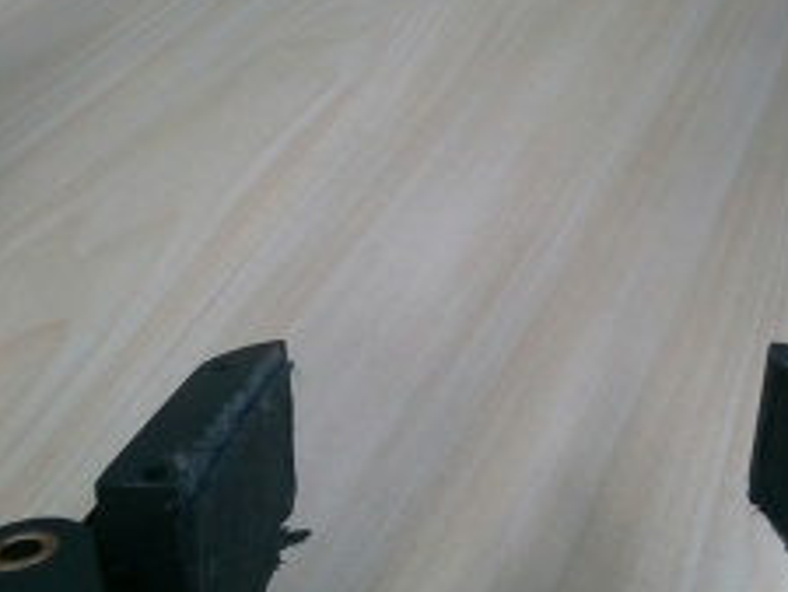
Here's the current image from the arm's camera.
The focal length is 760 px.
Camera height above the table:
150 mm
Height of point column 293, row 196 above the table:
0 mm
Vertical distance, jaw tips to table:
53 mm
